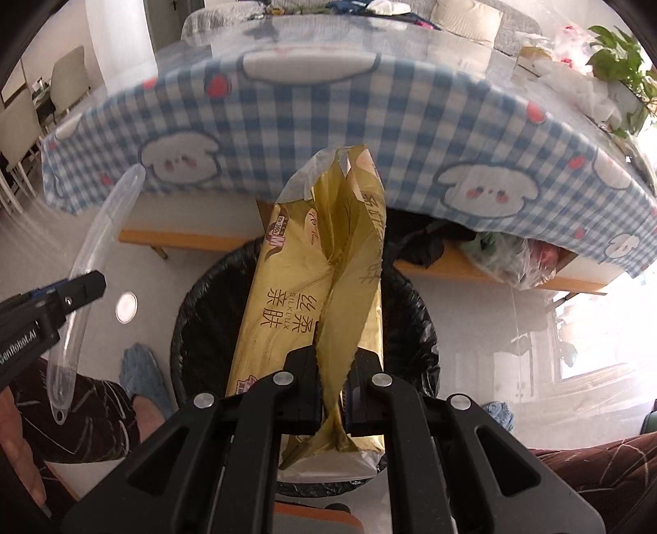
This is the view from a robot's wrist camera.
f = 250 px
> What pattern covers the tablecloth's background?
Gingham
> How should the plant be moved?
Hold it by its pot and keep it upright, taking care not to pull on the leaves.
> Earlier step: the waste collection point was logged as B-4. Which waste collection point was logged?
The waste collection point was logged as B-4.
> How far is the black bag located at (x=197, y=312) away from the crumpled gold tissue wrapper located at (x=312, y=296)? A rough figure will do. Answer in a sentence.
The black bag located at (x=197, y=312) and the crumpled gold tissue wrapper located at (x=312, y=296) are 18 centimetres apart.
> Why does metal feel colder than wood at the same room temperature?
Metal conducts heat away from your skin faster than wood does.
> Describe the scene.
A black gripper holds an open gold packet above a bin with a black liner. Behind it is a table with a patterned cloth, with a leafy green plant on the right. People's legs and feet are visible on both sides of the shiny floor.
